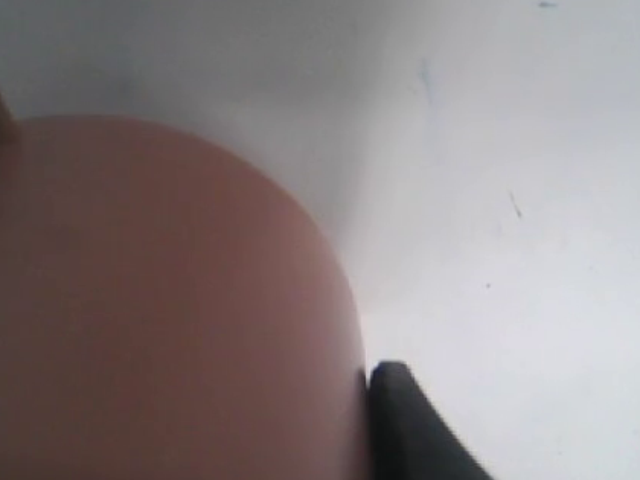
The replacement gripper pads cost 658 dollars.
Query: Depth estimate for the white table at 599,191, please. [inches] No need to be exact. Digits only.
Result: 6
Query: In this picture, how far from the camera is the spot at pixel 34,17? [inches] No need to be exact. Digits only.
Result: 5
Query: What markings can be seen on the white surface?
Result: Small dark specks and short scuffs, plus a faint bluish smudge
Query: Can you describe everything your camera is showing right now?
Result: A large, smooth, pinkish-brown rounded object fills the lower left of my view, very close and blurry. Behind it is a pale white surface with a few dark marks, shadowed toward the upper left. A dark, blurry piece pokes up from the bottom edge, just right of the rounded object.
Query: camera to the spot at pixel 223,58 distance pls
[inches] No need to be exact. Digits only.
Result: 5
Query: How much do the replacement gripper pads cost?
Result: 658 dollars
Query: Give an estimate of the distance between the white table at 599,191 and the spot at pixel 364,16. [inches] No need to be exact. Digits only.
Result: 2
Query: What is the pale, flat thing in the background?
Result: A white surface, likely a tabletop
